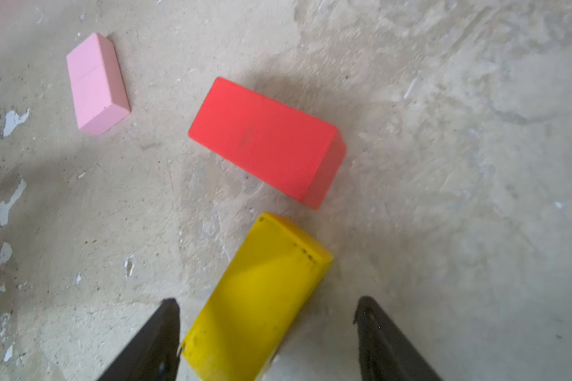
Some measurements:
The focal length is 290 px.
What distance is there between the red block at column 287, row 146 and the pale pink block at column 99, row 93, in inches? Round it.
about 5 inches
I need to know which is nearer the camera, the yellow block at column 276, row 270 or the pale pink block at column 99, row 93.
the yellow block
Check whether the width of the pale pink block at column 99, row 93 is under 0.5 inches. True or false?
false
